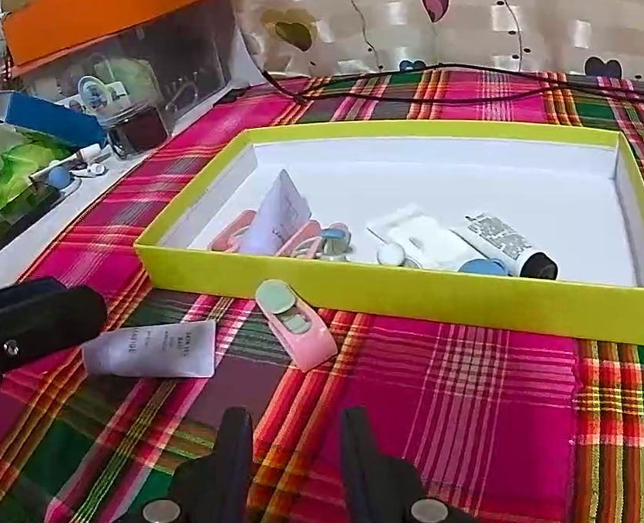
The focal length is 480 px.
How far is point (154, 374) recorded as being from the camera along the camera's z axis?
221 mm

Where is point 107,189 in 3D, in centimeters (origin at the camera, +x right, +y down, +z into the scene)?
(-21.2, -7.4, 43.7)

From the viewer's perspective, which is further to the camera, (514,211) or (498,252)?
(514,211)

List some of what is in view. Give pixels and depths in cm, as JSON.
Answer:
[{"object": "clip", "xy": [297, 328], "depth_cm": 21.0}, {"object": "sachet", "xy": [154, 352], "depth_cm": 22.0}]

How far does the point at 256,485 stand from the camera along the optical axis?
170mm

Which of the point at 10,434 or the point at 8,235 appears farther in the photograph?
the point at 8,235

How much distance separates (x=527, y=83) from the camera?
1.448ft

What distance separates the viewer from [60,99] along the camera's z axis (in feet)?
1.904

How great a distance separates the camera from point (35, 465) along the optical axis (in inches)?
7.61

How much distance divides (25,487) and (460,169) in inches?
12.93

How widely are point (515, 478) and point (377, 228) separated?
0.537 feet

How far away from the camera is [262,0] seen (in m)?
0.508

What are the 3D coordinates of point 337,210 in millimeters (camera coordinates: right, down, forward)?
(10, -33, 308)

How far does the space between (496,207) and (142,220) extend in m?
0.265

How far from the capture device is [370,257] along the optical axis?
26.2 centimetres

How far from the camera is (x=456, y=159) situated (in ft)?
1.046

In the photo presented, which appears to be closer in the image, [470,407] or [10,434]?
[470,407]

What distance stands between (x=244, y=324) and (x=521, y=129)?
0.216 m
